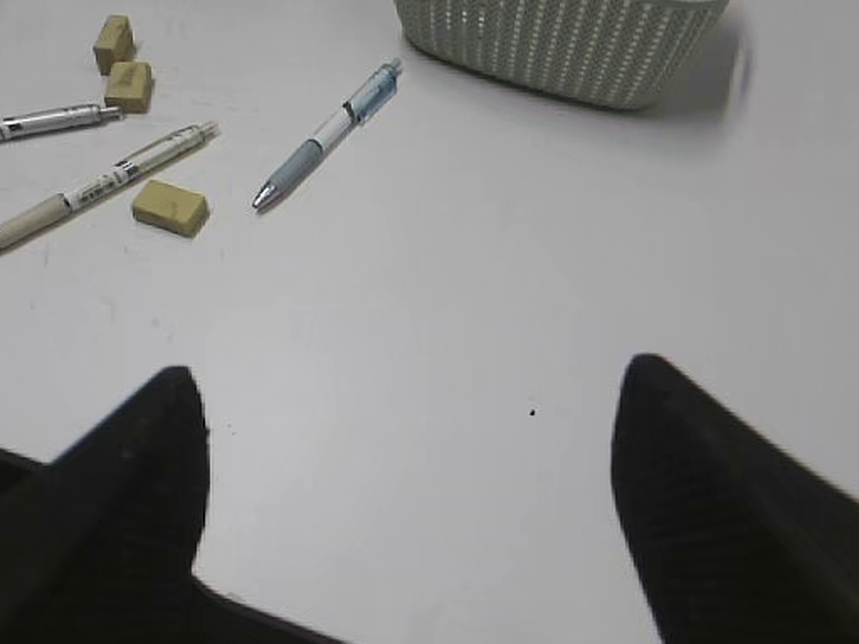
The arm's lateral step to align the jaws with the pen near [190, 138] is 11.9 centimeters to the left.
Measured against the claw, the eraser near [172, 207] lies left.
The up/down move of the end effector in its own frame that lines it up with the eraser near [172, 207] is 8.2 centimeters down.
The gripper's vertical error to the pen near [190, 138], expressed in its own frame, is 6.1 centimeters down.
